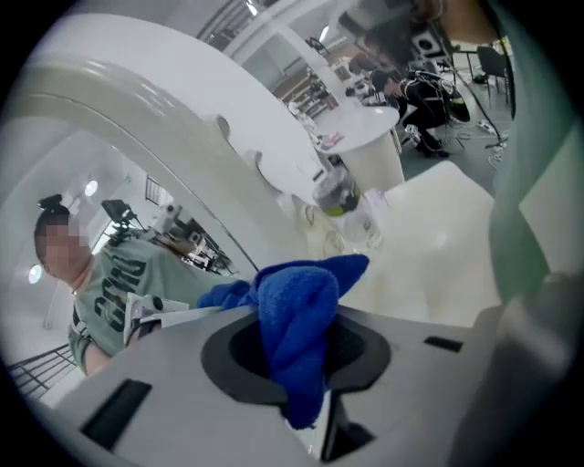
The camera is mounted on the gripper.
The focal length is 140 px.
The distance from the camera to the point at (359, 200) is 166 mm.
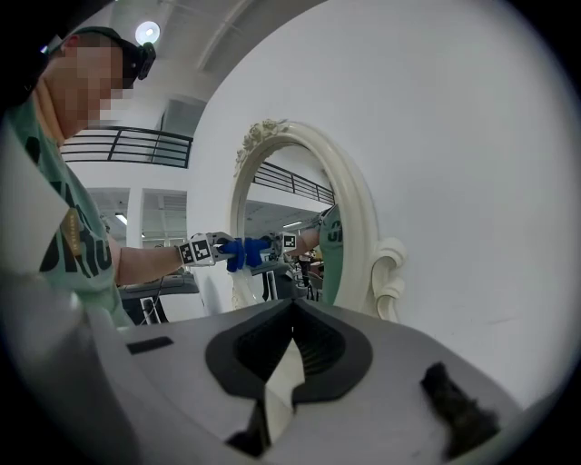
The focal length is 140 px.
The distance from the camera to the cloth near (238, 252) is 466 mm.
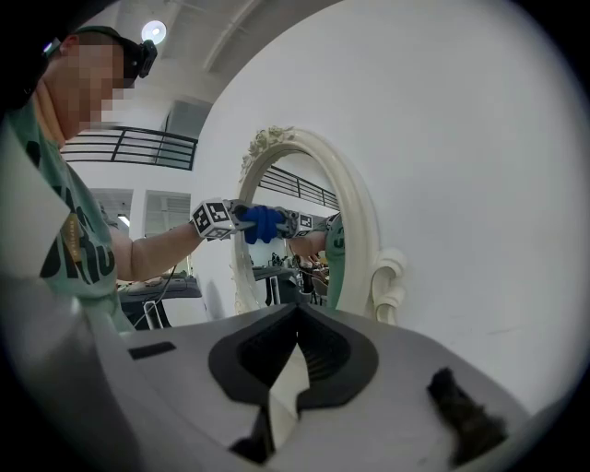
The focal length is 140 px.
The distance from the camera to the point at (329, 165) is 247 mm.
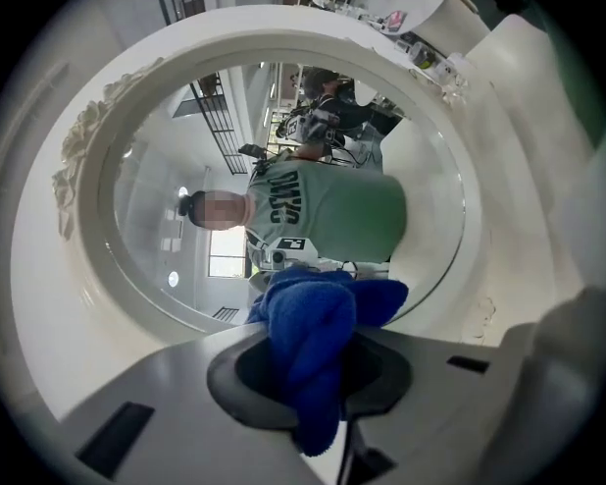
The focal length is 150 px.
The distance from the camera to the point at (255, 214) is 619 mm.
